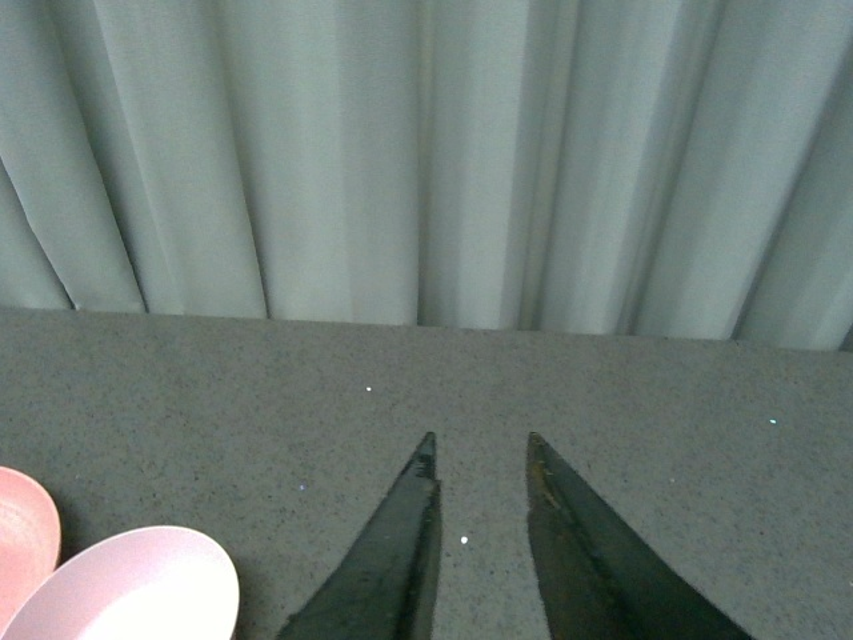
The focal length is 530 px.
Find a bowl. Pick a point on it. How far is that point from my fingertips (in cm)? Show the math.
Where the fingertips would meet: pixel (468, 445), depth: about 10.0 cm
Bowl: pixel (161, 583), depth: about 33.6 cm
Forward = object depth - fingertip depth = 33.6 - 10.0 = 23.6 cm
Right of the fingertips: about -17.7 cm
Down from the fingertips: about 14.2 cm
Total distance = sqrt(forward^2 + right^2 + down^2) = sqrt(23.6^2 + (-17.7)^2 + 14.2^2) = 32.7 cm
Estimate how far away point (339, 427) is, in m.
0.47
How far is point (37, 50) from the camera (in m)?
0.45
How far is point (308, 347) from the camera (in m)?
0.57
